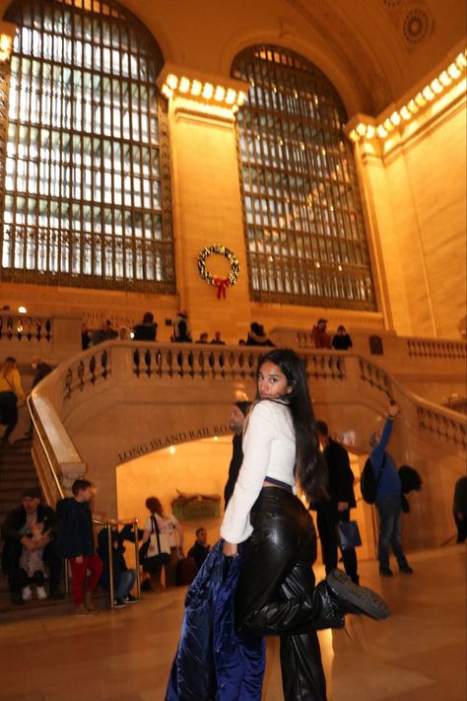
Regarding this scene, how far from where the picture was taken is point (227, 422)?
1095 cm

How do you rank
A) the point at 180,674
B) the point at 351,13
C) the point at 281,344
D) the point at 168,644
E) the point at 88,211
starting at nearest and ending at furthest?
the point at 180,674
the point at 168,644
the point at 281,344
the point at 88,211
the point at 351,13

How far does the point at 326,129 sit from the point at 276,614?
2215 cm

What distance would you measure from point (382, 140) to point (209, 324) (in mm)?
10801

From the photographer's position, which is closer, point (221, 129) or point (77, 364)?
point (77, 364)

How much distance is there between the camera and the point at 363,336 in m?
14.4

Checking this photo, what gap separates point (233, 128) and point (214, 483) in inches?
466

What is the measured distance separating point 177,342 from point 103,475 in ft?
9.02

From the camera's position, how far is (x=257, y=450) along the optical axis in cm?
243

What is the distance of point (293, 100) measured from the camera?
858 inches

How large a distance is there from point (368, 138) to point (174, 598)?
20.0 metres

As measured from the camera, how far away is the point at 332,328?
18.8 m

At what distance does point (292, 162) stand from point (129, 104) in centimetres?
580

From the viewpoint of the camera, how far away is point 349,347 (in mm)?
13344

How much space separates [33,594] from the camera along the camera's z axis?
19.3 feet

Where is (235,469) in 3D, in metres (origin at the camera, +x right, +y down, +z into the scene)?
(0.02, 0.73, 3.70)

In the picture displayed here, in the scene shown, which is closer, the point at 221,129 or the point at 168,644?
the point at 168,644

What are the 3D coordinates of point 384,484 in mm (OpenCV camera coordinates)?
(1711, 1516, 6828)

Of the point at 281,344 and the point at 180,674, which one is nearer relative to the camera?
the point at 180,674

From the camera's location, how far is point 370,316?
20078 mm

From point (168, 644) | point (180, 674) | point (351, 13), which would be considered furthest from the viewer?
point (351, 13)

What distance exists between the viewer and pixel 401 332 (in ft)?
66.4

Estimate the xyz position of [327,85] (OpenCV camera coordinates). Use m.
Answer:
(3.55, -10.00, 22.77)
